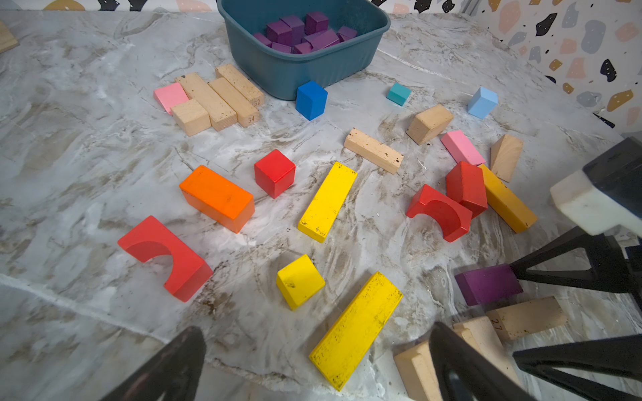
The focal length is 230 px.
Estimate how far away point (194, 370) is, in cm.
8.6
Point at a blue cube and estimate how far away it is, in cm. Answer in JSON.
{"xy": [482, 103], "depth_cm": 36.6}
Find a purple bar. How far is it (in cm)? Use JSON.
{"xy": [489, 284], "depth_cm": 21.6}
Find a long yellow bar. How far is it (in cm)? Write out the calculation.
Pixel: (511, 209)
Edge pixels: (493, 208), (510, 190)
Apparent span = √((510 - 493)² + (208 - 190)²) = 25 px
Real span ≈ 3.2 cm
Distance from the camera = focal length × real span / apparent span = 230 × 3.2 / 25 = 29.4 cm
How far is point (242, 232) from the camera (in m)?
0.21
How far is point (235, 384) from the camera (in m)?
0.16
